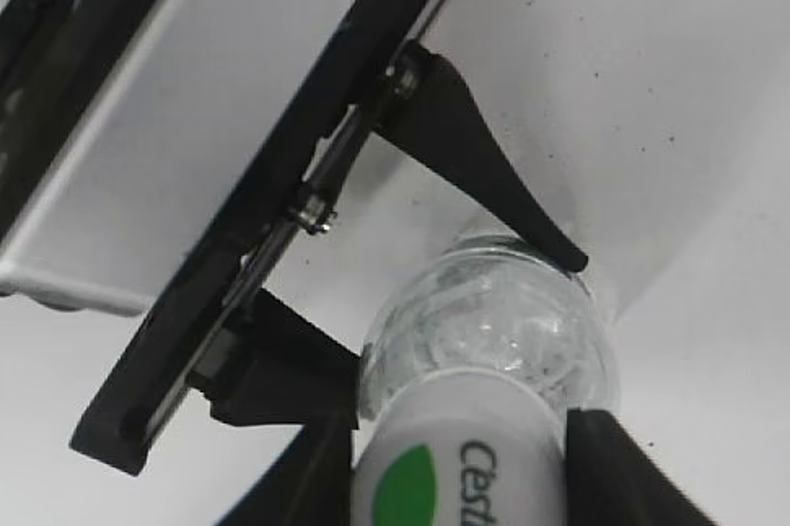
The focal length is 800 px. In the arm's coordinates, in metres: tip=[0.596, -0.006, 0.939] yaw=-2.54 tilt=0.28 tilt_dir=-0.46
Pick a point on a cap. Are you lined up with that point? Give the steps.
Cap: pixel (458, 513)
Going straight down, the gripper lands at: (462, 471)
Offset right in the picture: about 0.002 m
Offset up in the picture: about -0.001 m
Picture right, in the arm's axes = (cos(yaw), sin(yaw)) = (cos(-2.54), sin(-2.54)) = (-0.824, -0.566)
Picture up, in the arm's axes = (-sin(yaw), cos(yaw)) = (0.566, -0.824)
Move = offset right * picture right + offset up * picture up = 0.002 * (-0.824, -0.566) + (-0.001) * (0.566, -0.824) = (-0.002, 0.000) m
Goal = tip + move = (0.596, -0.006) + (-0.002, 0.000) = (0.594, -0.006) m
Distance to move = sqrt((-0.002)^2 + 0.000^2) = 0.002 m
Lined up (within 0.02 m)? 0.002 < 0.02, so yes
